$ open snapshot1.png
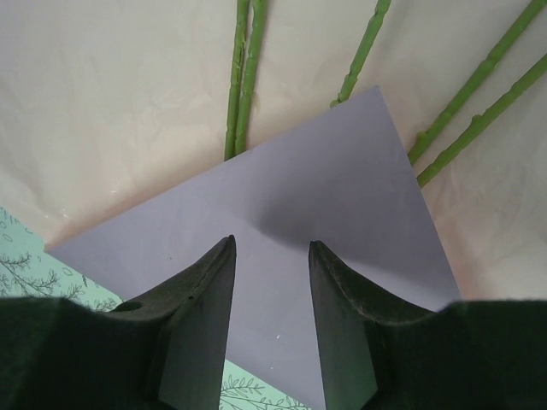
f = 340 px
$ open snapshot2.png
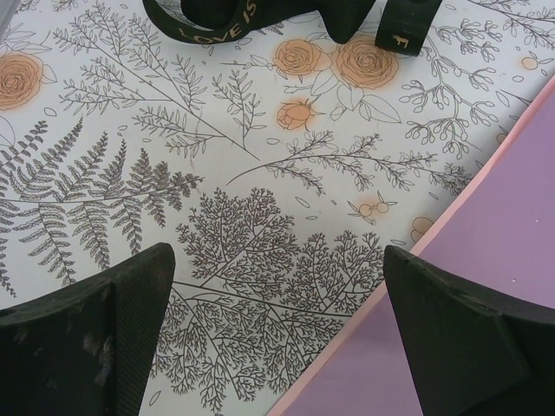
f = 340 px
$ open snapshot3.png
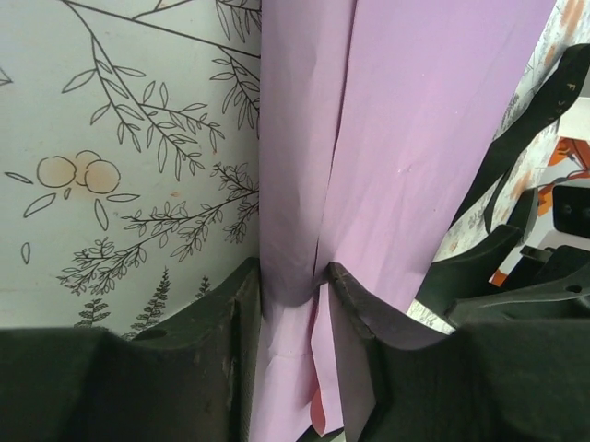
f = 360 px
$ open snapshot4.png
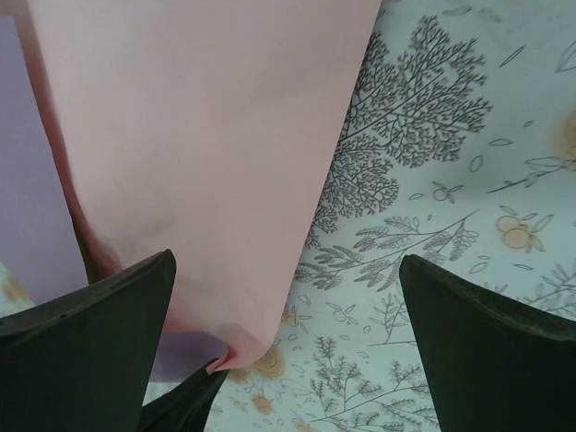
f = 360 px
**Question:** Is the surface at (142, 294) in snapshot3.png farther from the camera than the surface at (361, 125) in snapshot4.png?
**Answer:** no

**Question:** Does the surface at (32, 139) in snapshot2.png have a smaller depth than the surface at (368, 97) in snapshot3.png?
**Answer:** no

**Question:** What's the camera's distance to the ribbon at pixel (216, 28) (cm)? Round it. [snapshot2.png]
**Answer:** about 20 cm

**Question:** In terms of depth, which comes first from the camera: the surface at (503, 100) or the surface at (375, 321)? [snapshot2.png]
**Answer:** the surface at (375, 321)

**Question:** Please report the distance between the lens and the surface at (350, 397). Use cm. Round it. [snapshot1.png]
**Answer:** about 7 cm

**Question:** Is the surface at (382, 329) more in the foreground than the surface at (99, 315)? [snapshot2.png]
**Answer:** no

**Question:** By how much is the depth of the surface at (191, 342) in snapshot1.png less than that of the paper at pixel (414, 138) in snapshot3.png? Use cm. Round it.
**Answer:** 10 cm

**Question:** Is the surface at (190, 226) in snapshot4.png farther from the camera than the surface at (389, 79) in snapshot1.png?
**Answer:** yes

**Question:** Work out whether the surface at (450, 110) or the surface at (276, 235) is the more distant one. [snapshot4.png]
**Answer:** the surface at (276, 235)

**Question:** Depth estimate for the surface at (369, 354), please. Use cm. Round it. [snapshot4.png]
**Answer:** about 22 cm

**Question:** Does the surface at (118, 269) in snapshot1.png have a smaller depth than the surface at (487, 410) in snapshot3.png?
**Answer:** no

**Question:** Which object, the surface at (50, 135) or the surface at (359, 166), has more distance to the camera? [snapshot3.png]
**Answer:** the surface at (359, 166)

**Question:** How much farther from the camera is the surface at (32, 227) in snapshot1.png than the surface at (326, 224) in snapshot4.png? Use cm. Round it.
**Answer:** 6 cm

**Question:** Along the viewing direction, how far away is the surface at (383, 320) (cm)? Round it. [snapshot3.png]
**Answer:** about 8 cm

